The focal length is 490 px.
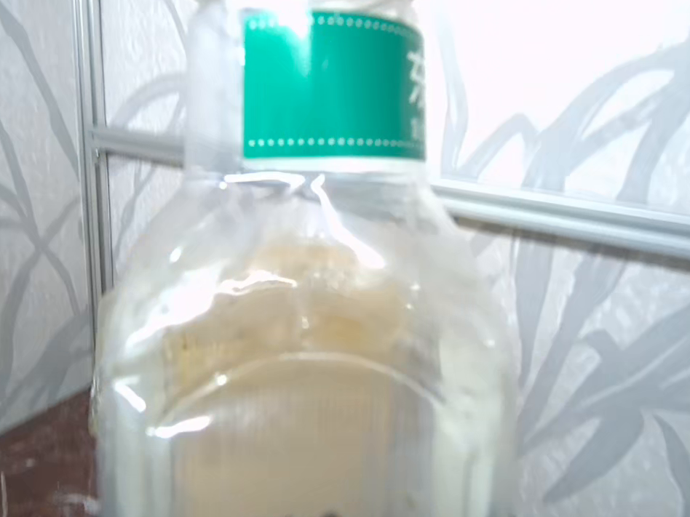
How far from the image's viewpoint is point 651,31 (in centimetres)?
41.7

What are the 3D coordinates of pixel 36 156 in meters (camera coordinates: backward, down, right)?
(-0.713, -0.149, -0.485)

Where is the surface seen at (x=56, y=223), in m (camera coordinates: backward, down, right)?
(-0.770, -0.055, -0.481)

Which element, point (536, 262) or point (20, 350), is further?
point (20, 350)

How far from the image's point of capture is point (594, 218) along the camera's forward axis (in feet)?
1.49

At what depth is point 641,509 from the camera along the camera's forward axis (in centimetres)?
52.5

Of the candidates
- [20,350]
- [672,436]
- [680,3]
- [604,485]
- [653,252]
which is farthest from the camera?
[20,350]

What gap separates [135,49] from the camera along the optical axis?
701 mm

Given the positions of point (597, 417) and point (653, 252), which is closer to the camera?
point (653, 252)

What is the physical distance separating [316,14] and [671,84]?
0.46 metres

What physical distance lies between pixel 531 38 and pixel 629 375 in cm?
30.6

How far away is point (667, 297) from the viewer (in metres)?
0.47

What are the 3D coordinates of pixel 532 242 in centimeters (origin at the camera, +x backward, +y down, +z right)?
(-50.8, -1.8, 18.0)

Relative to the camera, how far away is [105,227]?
822mm

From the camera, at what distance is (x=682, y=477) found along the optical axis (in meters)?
0.50

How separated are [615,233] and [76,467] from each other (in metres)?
0.68

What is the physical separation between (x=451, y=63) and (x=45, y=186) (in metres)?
0.64

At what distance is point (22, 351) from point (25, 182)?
26.2 cm

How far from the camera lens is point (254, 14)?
67mm

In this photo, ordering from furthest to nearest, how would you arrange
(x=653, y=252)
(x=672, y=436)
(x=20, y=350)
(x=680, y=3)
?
(x=20, y=350)
(x=672, y=436)
(x=653, y=252)
(x=680, y=3)

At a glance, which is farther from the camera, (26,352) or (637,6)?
(26,352)

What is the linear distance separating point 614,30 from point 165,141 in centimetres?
55.9

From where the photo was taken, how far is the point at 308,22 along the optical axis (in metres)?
0.07
